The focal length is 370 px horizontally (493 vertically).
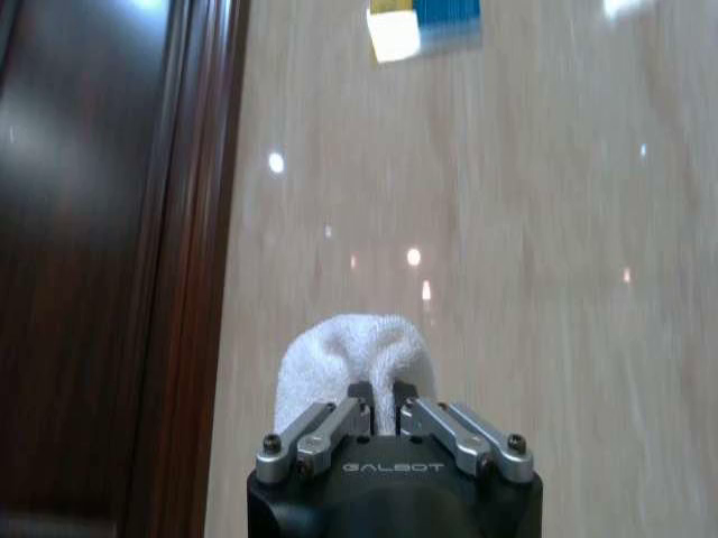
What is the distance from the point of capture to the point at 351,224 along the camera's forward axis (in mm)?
374

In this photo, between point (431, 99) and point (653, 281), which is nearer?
point (653, 281)

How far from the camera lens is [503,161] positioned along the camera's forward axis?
1.157ft

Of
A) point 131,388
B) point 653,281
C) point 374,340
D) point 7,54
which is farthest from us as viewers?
point 7,54

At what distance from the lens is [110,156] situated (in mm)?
602

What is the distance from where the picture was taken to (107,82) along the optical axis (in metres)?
0.635

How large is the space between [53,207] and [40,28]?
0.308 meters

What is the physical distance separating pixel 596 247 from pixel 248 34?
1.412ft

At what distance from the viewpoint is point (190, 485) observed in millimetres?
339

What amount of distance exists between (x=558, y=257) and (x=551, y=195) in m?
0.045

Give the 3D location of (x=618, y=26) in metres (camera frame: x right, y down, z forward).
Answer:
(0.252, -0.185, 0.353)

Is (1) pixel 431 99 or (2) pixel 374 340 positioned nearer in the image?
(2) pixel 374 340

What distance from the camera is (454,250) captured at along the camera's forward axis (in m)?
0.346

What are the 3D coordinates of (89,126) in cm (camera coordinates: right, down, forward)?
(-48.0, -19.7, 62.7)

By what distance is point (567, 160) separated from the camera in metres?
0.339

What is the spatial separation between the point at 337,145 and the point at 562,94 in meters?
0.230

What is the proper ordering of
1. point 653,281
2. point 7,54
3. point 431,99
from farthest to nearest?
point 7,54
point 431,99
point 653,281

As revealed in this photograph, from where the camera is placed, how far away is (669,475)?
27.6 centimetres

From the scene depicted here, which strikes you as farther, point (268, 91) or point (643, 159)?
point (268, 91)

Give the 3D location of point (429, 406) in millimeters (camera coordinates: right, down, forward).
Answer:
(30, 44, 163)

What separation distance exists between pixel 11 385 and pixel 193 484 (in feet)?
1.452

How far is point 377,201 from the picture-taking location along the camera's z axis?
0.373 meters

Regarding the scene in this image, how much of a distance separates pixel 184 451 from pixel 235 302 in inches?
4.67
